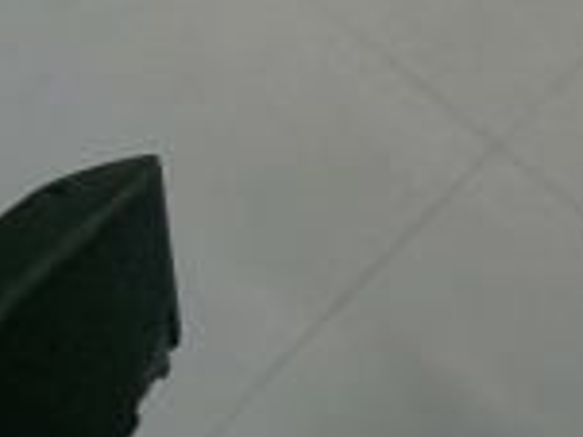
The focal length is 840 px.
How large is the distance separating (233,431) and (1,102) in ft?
0.348

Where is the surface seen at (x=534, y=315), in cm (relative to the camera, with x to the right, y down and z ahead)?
(5.6, 2.3, 19.0)

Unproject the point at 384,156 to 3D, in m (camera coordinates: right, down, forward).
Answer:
(0.024, -0.016, 0.212)

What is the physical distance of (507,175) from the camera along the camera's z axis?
20.4cm

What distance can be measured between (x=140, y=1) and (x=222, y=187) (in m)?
0.063

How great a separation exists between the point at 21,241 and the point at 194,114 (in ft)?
0.490

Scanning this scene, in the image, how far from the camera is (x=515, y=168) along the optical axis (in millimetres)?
205

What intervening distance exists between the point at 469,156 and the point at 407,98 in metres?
0.023

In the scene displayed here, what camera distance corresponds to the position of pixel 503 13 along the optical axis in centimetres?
22.3

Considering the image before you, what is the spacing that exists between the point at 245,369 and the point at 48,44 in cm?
10.6

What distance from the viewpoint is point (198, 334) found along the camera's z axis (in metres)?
0.203

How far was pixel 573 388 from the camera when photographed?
0.182 m

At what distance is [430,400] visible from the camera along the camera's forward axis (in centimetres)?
18.8

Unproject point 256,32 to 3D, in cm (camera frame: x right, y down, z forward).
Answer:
(-0.9, -5.1, 23.3)

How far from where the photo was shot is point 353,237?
0.674 feet

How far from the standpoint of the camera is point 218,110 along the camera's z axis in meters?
0.226

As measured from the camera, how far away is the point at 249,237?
0.689 ft

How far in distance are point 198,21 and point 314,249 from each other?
75 mm
